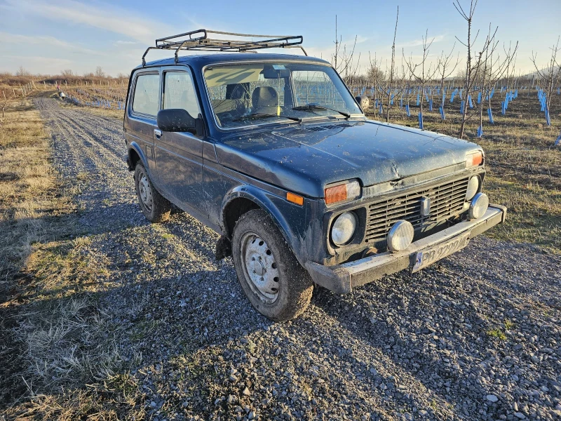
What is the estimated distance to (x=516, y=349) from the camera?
107 inches

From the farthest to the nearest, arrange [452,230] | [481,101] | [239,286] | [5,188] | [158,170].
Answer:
[481,101] → [5,188] → [158,170] → [239,286] → [452,230]

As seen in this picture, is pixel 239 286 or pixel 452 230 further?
pixel 239 286

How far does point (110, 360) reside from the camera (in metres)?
2.71

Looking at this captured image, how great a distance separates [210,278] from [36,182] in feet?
19.9

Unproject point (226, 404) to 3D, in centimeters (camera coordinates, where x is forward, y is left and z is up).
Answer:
(233, 34, -123)

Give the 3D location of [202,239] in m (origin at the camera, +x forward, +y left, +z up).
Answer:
(4.86, 1.03, -0.38)

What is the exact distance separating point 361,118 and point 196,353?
2929 mm

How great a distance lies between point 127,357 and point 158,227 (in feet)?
9.17

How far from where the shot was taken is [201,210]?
384 centimetres

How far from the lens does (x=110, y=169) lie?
9156 millimetres

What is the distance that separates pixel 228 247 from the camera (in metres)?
3.66

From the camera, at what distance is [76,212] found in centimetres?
612

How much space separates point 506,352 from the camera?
269cm

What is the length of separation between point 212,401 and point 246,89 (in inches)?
111

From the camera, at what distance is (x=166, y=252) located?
14.9 feet

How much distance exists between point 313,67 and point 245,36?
1.05 m

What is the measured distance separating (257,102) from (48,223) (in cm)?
402

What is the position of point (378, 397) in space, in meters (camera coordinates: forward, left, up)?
(2.35, -0.62, -1.19)

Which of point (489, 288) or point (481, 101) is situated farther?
point (481, 101)

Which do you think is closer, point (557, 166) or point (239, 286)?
point (239, 286)

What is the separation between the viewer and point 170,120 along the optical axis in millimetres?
3328

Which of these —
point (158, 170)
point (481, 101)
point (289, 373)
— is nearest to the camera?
point (289, 373)
